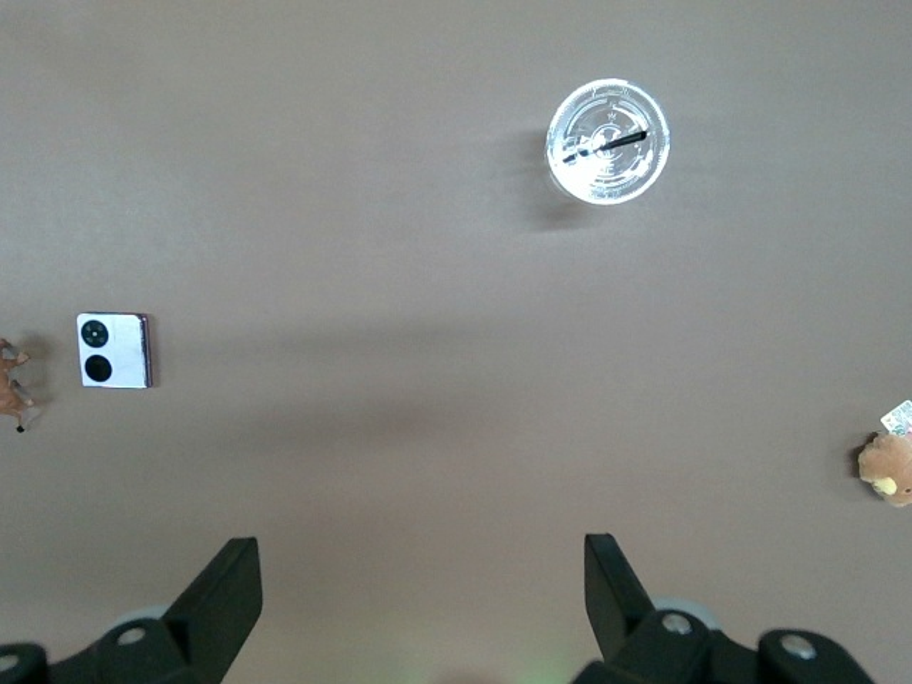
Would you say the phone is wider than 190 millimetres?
no
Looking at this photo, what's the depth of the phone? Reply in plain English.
Looks like 614 millimetres.
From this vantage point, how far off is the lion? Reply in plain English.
Roughly 611 millimetres.
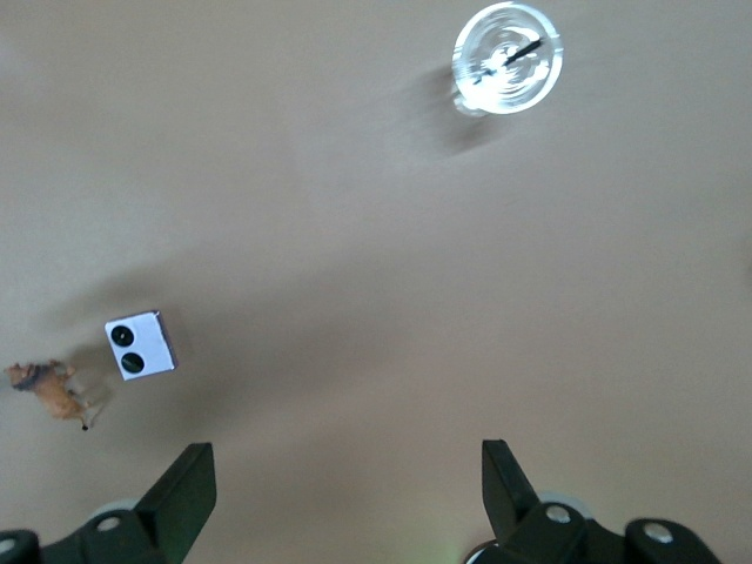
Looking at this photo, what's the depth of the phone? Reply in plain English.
Looks like 610 millimetres.
